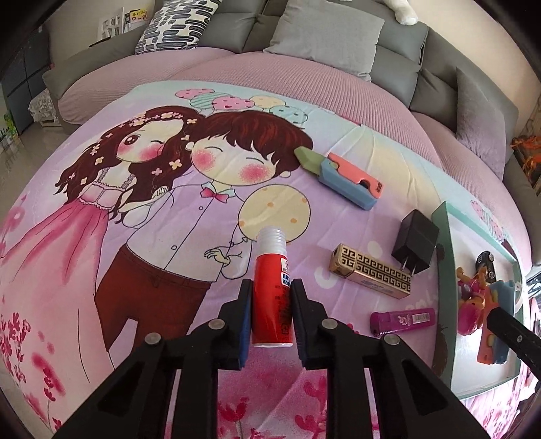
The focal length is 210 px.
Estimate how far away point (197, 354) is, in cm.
6.1
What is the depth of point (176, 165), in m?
0.190
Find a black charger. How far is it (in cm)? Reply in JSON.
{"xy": [414, 241], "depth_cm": 16.2}
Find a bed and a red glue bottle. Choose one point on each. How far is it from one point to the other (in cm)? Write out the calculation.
Bed: at (142, 236), depth ≈ 14.7 cm
Red glue bottle: at (272, 297), depth ≈ 10.4 cm
Gap across the image ≈ 11.0 cm
Depth gap = 14.7 - 10.4 = 4.3 cm
Distance = √(gap across the image² + depth gap²) = √(11.0² + 4.3²) = 11.8 cm
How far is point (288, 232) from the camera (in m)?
0.174
